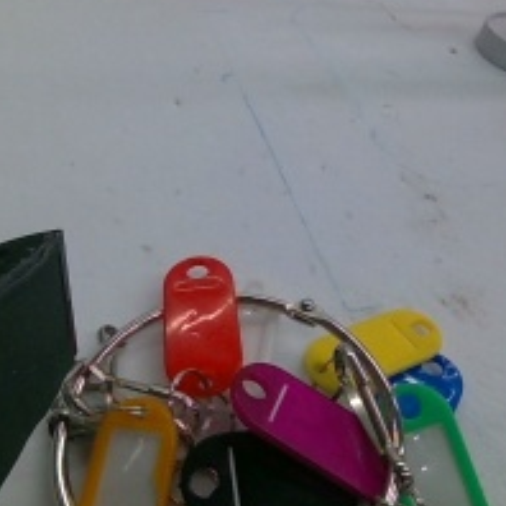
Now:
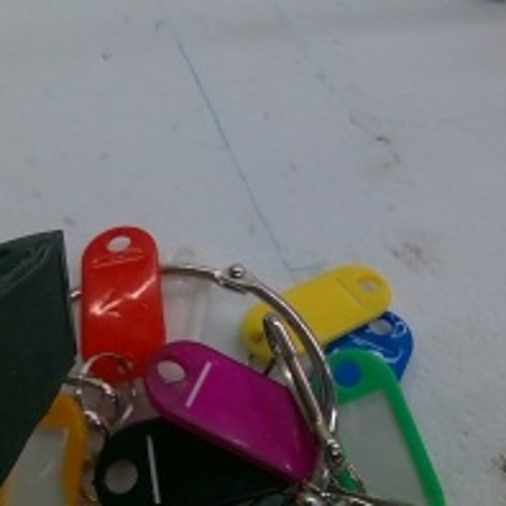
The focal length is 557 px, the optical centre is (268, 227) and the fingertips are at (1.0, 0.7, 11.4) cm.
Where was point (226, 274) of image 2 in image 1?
[297, 307]
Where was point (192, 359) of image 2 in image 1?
[272, 380]
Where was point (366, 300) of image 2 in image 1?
[419, 342]
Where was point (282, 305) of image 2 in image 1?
[350, 338]
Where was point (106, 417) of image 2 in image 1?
[190, 428]
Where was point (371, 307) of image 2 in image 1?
[424, 350]
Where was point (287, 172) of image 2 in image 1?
[344, 220]
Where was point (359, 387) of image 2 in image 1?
[419, 419]
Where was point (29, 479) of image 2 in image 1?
[122, 479]
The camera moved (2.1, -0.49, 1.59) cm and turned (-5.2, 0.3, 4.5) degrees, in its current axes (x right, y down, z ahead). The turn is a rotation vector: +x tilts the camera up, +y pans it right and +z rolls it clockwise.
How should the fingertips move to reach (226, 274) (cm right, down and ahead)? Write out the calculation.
Same point in image 1: (297, 307)
Lens distortion: small
With the camera's turn undone = (297, 307) rotated by (5.2, -0.3, -4.5) degrees = (298, 254)
Shift in x = 298 − 226 = 72 px
Pixels from centre = 298 − 268 = 30 px
Depth = (focal length × move right − pixels from centre × move ahead) ÷ shift = (557 × 2.1 − 30 × 1.59) ÷ 72 = (1169.7 − 47.7) ÷ 72 = 1122 ÷ 72 = 15.6 cm
Right of the camera = (x − centre x) × depth ÷ focal length = (226 − 268) × 15.6 ÷ 557 = -1.2 cm
Down from the camera = (y − centre y) × depth ÷ focal length = (274 − 227) × 15.6 ÷ 557 = 1.3 cm
From the fingertips = (right, down, depth) − fingertips = (-1.2, 1.3, 15.6) − (1.0, 0.7, 11.4) = (-2.2, 0.6, 4.2) cm
Between the fingers? no
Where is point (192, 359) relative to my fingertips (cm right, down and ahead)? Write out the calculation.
Same point in image 1: (272, 380)
Lens distortion: small
With the camera's turn undone = (272, 380) rotated by (5.2, -0.3, -4.5) degrees = (279, 326)
Shift in x = 279 − 192 = 87 px
Pixels from centre = 279 − 268 = 11 px
Depth = (focal length × move right − pixels from centre × move ahead) ÷ shift = (557 × 2.1 − 11 × 1.59) ÷ 87 = (1169.7 − 17.49) ÷ 87 = 1152.21 ÷ 87 = 13.2 cm
Right of the camera = (x − centre x) × depth ÷ focal length = (192 − 268) × 13.2 ÷ 557 = -1.8 cm
Down from the camera = (y − centre y) × depth ÷ focal length = (359 − 227) × 13.2 ÷ 557 = 3.1 cm
From the fingertips = (right, down, depth) − fingertips = (-1.8, 3.1, 13.2) − (1.0, 0.7, 11.4) = (-2.8, 2.4, 1.8) cm
Between the fingers? no
